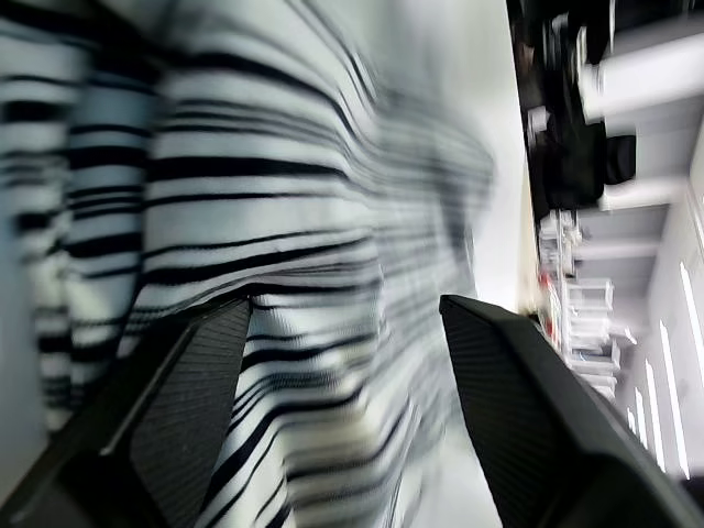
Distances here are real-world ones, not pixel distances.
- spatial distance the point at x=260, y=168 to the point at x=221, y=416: 63 millimeters
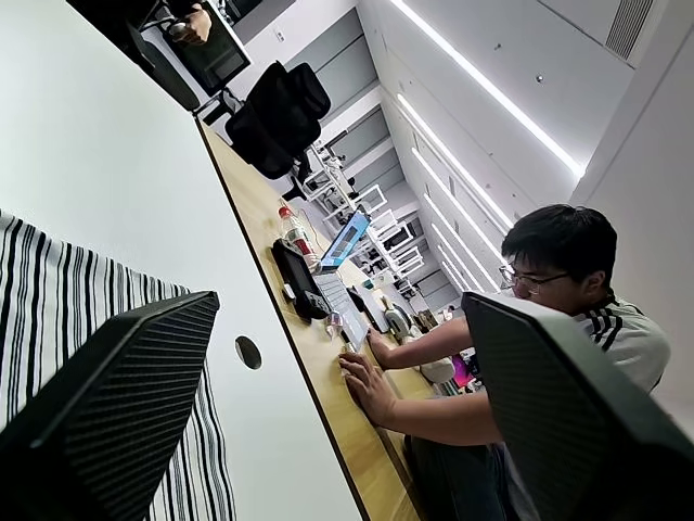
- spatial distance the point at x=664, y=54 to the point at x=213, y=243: 2681 millimeters
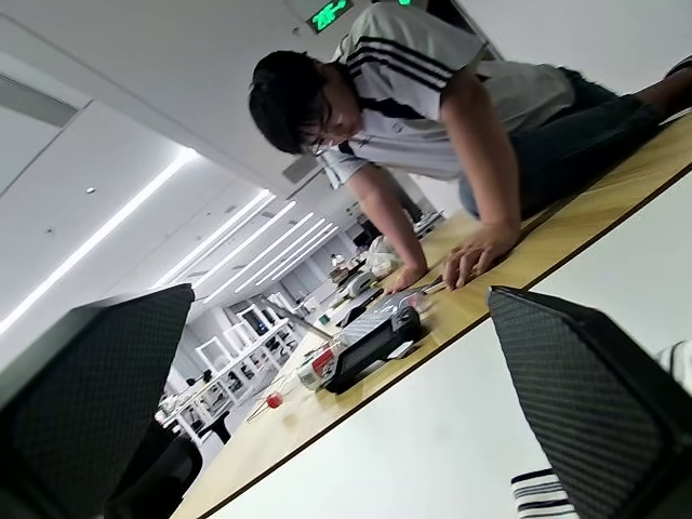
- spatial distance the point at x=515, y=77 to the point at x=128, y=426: 1027 millimeters
